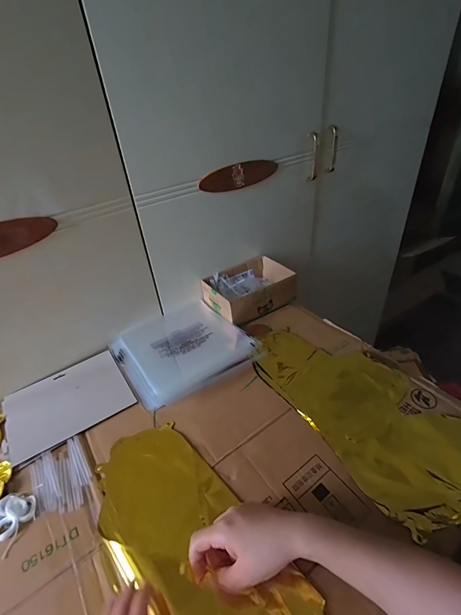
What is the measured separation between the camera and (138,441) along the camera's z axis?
0.490m

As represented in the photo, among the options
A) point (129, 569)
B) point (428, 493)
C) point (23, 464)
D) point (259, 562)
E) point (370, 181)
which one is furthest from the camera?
point (370, 181)

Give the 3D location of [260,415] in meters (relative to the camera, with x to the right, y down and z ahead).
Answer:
(0.049, 0.176, 0.515)

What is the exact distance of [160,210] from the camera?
0.710 metres

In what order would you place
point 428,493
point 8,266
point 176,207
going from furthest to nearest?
point 176,207 > point 8,266 > point 428,493

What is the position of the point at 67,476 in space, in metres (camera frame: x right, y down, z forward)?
(-0.233, 0.240, 0.452)

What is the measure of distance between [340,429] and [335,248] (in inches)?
34.41

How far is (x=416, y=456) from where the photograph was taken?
451mm

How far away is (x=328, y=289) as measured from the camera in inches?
51.85

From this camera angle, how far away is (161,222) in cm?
71.9

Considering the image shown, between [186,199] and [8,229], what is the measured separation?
1.210 ft

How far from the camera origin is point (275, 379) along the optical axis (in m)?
0.564

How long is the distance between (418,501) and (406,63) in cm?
113.5

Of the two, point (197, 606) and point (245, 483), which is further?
point (245, 483)

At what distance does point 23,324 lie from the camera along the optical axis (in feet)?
1.996

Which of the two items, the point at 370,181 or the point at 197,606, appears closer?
the point at 197,606

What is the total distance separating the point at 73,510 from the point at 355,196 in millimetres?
1240

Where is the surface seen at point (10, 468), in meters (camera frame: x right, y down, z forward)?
(-0.324, 0.237, 0.467)

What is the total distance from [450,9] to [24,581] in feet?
4.746

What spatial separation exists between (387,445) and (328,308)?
92.8 centimetres

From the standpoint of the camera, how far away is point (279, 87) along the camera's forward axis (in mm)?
654

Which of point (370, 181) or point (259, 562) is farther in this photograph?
point (370, 181)

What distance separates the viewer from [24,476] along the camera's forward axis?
45.7cm
